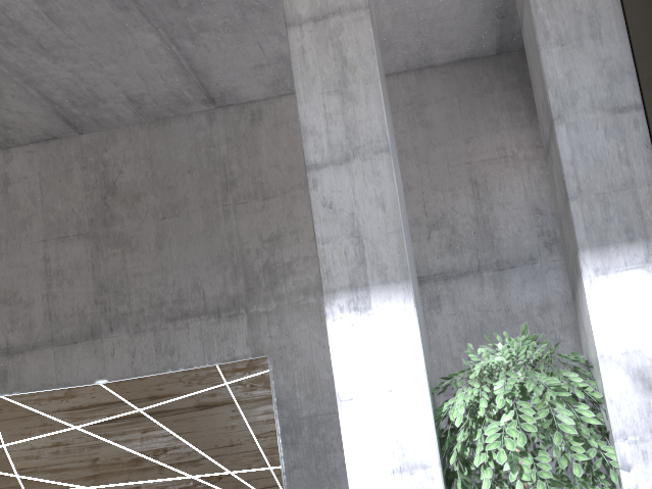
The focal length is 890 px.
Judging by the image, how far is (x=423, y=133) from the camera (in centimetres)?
778

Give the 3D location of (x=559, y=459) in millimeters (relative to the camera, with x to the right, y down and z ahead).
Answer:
(960, 883, 3562)

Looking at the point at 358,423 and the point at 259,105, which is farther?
the point at 259,105

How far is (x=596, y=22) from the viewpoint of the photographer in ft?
13.5

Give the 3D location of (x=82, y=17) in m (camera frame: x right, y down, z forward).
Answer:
(-1.70, -1.57, 6.62)

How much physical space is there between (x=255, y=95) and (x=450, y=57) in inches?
67.9

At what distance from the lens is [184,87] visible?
7758 mm

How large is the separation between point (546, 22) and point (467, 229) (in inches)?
135

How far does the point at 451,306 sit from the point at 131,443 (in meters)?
2.89

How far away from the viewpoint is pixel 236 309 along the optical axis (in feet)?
25.2

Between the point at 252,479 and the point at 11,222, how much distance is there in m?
3.21

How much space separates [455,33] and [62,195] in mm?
3726

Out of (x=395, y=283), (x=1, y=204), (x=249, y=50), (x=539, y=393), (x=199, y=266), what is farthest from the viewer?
(x=1, y=204)

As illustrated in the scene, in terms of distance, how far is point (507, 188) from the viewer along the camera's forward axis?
7512 millimetres

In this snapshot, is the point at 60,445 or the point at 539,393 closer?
the point at 539,393

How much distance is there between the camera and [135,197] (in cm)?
812

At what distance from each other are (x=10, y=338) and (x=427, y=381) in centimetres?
522

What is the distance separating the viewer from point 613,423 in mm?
3638

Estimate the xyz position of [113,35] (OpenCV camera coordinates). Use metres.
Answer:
(-1.54, -1.52, 6.88)

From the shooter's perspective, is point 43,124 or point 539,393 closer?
point 539,393

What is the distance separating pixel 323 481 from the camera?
281 inches

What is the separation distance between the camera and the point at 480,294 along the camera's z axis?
24.0 ft

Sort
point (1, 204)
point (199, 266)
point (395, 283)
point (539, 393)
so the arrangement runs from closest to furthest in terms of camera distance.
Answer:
point (539, 393), point (395, 283), point (199, 266), point (1, 204)
